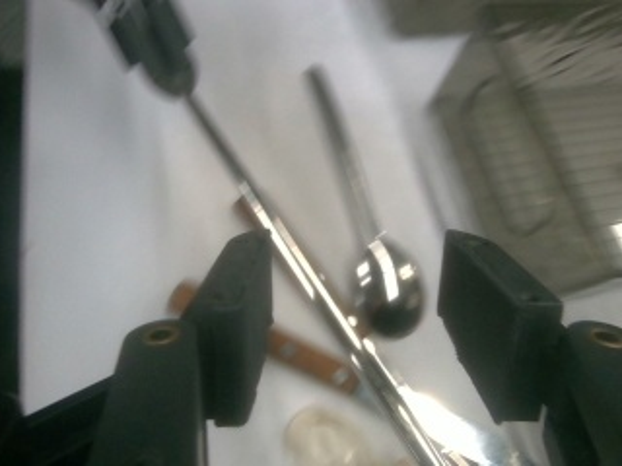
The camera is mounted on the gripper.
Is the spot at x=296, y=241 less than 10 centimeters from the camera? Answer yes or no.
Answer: no
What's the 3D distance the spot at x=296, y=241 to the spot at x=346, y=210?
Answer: 3.8 centimeters
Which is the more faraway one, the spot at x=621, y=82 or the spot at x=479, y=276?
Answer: the spot at x=621, y=82
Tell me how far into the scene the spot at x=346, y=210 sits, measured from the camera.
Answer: 24.5 centimeters
